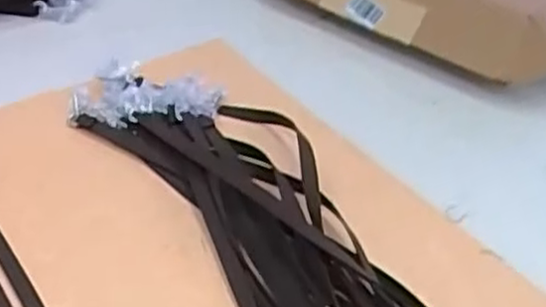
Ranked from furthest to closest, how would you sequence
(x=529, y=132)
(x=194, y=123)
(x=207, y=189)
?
(x=529, y=132), (x=194, y=123), (x=207, y=189)

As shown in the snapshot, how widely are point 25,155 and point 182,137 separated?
0.546 ft

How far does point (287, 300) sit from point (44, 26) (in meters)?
0.554

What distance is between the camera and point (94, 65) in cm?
104.7

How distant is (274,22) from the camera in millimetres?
999

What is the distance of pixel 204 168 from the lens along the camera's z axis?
0.714 m

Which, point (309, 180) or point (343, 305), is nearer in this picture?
point (343, 305)

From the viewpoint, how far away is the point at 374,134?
1.066 m

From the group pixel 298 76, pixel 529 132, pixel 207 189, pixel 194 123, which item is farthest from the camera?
pixel 298 76

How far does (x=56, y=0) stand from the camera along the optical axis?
3.190 feet

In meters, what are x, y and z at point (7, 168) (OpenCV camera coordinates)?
(-0.273, 0.016, 0.719)

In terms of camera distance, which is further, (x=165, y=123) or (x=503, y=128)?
(x=503, y=128)

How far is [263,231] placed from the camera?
66.2 centimetres

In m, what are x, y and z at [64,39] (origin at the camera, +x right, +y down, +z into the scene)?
(-0.298, -0.162, 0.996)

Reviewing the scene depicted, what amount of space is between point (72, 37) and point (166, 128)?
32.0 centimetres

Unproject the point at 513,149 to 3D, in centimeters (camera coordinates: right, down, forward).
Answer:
(29.8, -0.7, 94.9)

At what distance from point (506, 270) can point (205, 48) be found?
432 mm

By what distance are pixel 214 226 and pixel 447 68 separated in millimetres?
418

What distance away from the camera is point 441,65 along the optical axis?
945mm

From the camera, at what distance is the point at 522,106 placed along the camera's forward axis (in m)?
0.927

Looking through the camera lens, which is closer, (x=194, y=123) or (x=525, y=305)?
(x=525, y=305)

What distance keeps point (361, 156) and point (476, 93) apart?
25.3cm

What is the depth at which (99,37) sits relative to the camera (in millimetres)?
1015
